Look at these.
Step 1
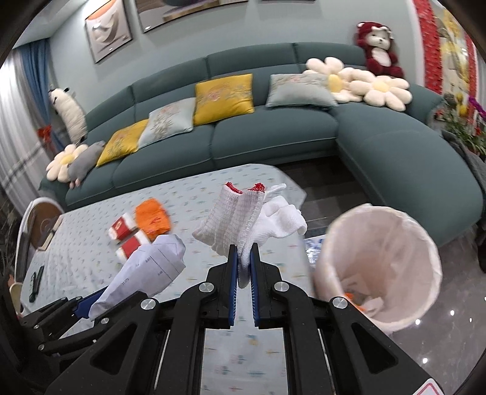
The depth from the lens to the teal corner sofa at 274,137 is 0.92 meters.
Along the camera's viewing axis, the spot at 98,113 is 1.29 meters out.
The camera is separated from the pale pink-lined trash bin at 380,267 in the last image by 0.37 meters.
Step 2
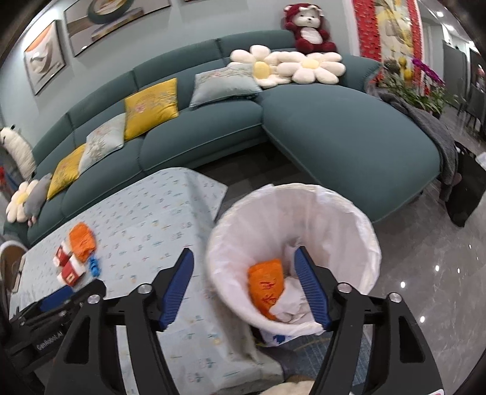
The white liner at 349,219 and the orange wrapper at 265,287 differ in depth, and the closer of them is the white liner.
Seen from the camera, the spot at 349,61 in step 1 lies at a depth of 1.08 meters.
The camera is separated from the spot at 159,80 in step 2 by 1.12 meters.
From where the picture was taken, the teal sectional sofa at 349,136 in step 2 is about 0.53 meters away.
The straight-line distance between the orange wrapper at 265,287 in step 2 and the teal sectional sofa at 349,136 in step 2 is 0.52 meters.
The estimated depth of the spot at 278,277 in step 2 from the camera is 0.36 meters.
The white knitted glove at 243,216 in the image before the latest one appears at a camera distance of 0.13 meters.
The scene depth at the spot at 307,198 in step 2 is 0.34 meters.
